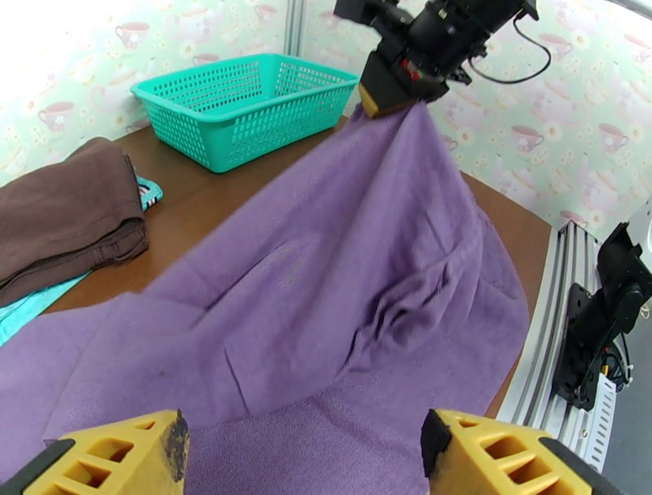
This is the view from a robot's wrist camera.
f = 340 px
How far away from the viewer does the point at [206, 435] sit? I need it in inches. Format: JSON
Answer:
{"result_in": 9}
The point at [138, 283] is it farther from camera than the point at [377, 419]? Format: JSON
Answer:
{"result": true}
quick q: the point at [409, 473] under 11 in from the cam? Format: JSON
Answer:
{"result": true}
